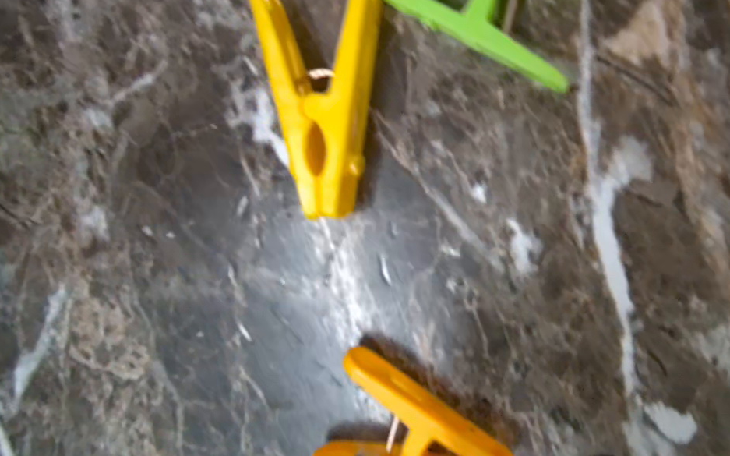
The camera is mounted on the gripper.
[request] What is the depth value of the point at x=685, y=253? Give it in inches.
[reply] 4.5 inches
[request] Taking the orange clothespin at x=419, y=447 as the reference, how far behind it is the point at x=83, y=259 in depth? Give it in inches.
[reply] 1.3 inches
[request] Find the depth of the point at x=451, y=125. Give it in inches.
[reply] 5.1 inches
